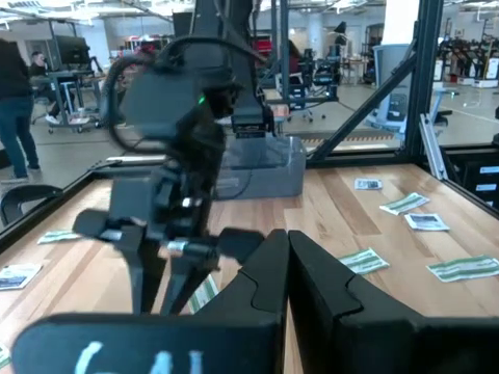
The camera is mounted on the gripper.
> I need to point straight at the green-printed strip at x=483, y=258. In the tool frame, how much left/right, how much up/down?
267 mm right, 166 mm down.
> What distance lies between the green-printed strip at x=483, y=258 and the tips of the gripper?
Around 414 mm.
